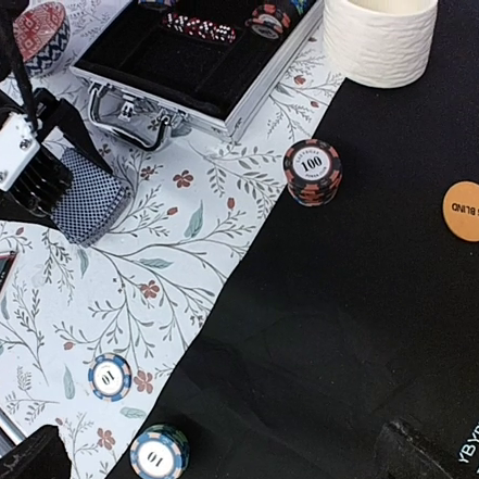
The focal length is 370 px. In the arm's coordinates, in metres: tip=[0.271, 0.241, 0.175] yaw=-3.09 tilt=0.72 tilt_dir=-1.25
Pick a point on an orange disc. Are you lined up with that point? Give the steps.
Orange disc: pixel (469, 211)
Going straight down, the gripper lands at: (275, 386)
Gap right in the picture ≈ 0.161 m
Gap up in the picture ≈ 0.117 m
Picture right, in the arm's axes = (cos(yaw), sin(yaw)) = (cos(-3.09), sin(-3.09)) = (-0.999, -0.052)
Picture up, in the arm's axes = (-sin(yaw), cos(yaw)) = (0.052, -0.999)
Move = gap right × picture right + gap up × picture up = 0.161 × (-0.999, -0.052) + 0.117 × (0.052, -0.999) = (-0.155, -0.125) m
Target = tip + move = (0.271, 0.241) + (-0.155, -0.125) = (0.116, 0.116) m
Length of the move = √((-0.155)² + (-0.125)²) = 0.199 m
Lined up (within 0.02 m)? 0.199 ≥ 0.02, so no
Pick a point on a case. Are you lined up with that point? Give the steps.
Case: pixel (183, 82)
Going straight down, the gripper lands at: (275, 386)
Gap right in the picture ≈ -0.066 m
Gap up in the picture ≈ 0.266 m
Picture right, in the arm's axes = (cos(yaw), sin(yaw)) = (cos(-3.09), sin(-3.09)) = (-0.999, -0.052)
Picture up, in the arm's axes = (-sin(yaw), cos(yaw)) = (0.052, -0.999)
Move = gap right × picture right + gap up × picture up = -0.066 × (-0.999, -0.052) + 0.266 × (0.052, -0.999) = (0.080, -0.262) m
Target = tip + move = (0.271, 0.241) + (0.080, -0.262) = (0.351, -0.021) m
Length of the move = √(0.080² + (-0.262)²) = 0.274 m
Lined up (within 0.02 m)? 0.274 ≥ 0.02, so no
